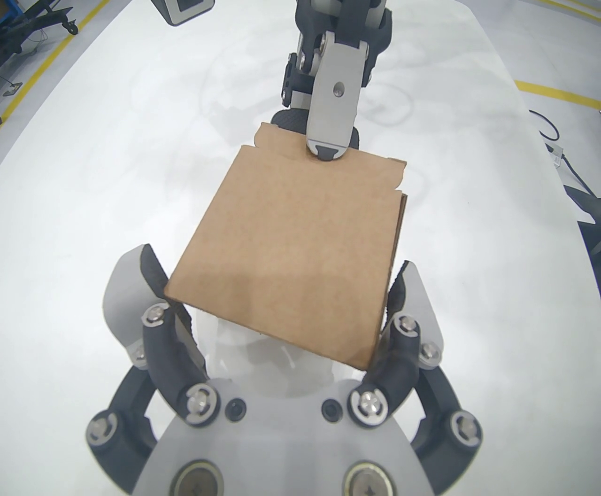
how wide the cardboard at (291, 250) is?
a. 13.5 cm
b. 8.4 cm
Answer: b
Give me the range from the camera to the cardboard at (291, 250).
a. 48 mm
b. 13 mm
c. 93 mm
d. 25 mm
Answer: c
